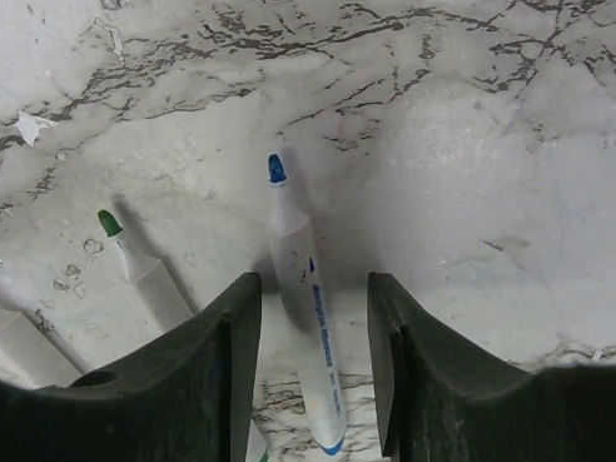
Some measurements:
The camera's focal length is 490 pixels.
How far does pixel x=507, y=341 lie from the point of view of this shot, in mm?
164 millimetres
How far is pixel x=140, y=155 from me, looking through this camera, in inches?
5.3 inches
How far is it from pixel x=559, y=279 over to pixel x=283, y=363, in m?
0.095 metres
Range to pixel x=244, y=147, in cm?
13.4 centimetres
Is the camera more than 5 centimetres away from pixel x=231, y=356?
Yep
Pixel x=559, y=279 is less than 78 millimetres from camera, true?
Nope
